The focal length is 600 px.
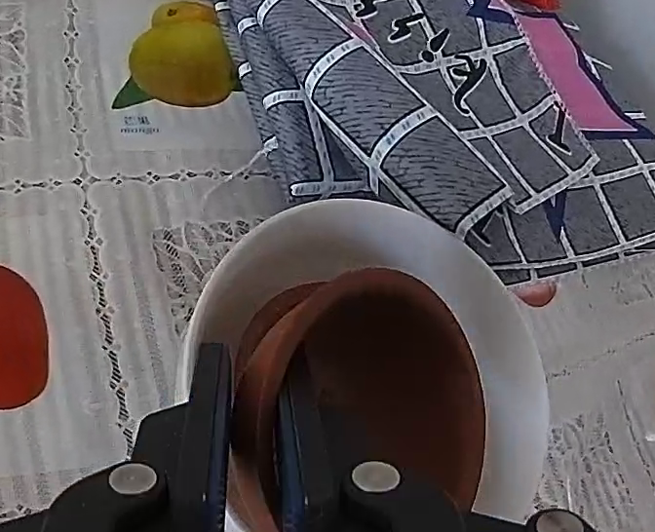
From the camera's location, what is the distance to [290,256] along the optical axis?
184mm

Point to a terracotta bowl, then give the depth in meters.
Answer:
[383, 391], 0.144 meters

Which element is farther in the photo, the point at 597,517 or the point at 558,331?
the point at 558,331

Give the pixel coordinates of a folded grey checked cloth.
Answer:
(444, 107)

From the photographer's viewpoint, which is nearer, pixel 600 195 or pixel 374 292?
pixel 374 292

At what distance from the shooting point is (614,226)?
0.306 meters

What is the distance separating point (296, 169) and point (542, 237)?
13.4 centimetres

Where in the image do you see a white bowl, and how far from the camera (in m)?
(493, 303), 0.203 m

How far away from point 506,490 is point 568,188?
187 mm

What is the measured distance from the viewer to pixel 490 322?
203 millimetres

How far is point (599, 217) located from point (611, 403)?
10.0 centimetres

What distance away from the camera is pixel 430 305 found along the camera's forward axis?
0.138 metres

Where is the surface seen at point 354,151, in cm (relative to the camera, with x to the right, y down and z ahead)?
(1.0, -4.3, 22.4)

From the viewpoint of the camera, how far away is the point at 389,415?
14.3 centimetres

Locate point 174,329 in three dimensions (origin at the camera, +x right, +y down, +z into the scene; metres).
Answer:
(-0.054, 0.023, 0.210)

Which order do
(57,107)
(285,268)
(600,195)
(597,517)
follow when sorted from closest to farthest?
(285,268)
(57,107)
(597,517)
(600,195)

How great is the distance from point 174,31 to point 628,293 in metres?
0.292

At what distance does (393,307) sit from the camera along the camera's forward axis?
13.7 centimetres

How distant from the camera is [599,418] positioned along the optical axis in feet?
0.911

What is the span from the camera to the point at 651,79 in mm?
467
